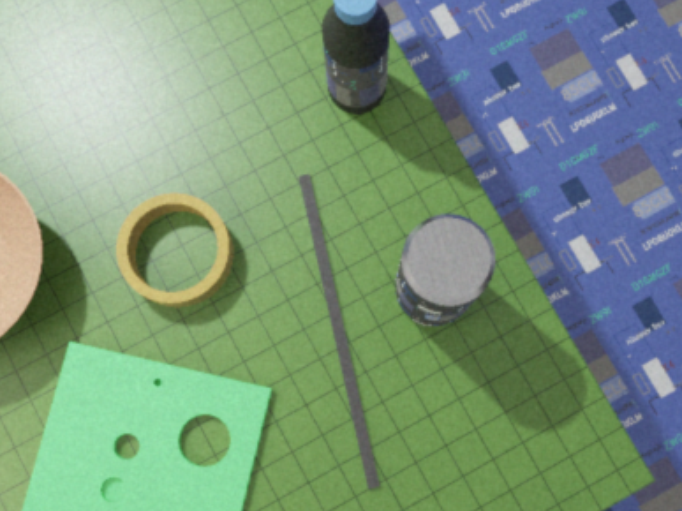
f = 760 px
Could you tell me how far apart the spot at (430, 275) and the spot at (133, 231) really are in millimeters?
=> about 268 millimeters
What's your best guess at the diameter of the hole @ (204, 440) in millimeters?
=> about 44 millimeters
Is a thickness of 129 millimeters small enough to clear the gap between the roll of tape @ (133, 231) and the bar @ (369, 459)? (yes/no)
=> no
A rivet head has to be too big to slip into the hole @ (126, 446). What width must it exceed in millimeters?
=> about 22 millimeters
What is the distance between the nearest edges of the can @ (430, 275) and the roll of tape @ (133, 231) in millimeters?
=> about 141 millimeters
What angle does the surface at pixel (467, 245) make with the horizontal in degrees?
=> about 0°
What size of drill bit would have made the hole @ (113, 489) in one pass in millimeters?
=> about 21 millimeters
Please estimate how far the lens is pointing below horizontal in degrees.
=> about 77°
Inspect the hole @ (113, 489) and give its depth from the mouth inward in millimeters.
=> about 6 millimeters
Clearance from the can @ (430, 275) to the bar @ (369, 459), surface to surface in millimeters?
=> about 49 millimeters
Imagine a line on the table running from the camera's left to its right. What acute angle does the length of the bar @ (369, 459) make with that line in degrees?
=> about 78°
